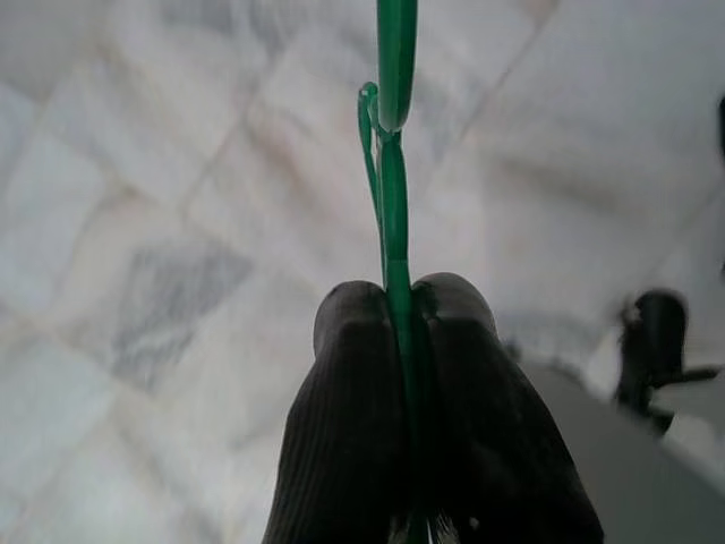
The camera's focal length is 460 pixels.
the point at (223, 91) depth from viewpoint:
67.7 centimeters
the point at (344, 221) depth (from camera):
65.7 centimeters
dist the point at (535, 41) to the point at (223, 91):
45.2 centimeters
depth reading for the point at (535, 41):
64.0 centimeters
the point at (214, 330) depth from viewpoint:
67.1 centimeters
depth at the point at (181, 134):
68.1 centimeters
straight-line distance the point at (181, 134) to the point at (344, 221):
27.8 centimeters
